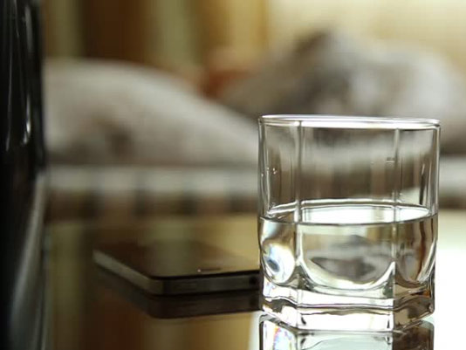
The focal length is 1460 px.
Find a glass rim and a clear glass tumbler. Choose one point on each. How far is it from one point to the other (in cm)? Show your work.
Glass rim: at (350, 121), depth: about 65.4 cm
Clear glass tumbler: at (347, 220), depth: about 65.4 cm
Offset across the image: about 4.4 cm
Depth offset = 65.4 - 65.4 = 0.0 cm
Distance = sqrt(offset across the image^2 + depth offset^2) = sqrt(4.4^2 + 0.0^2) = 4.4 cm
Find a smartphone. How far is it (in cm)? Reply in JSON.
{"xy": [177, 267], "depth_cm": 80.8}
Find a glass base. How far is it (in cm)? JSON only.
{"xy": [346, 309], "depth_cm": 65.4}
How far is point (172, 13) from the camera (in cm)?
292.1
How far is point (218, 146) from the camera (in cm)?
159.4
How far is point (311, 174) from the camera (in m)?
0.66
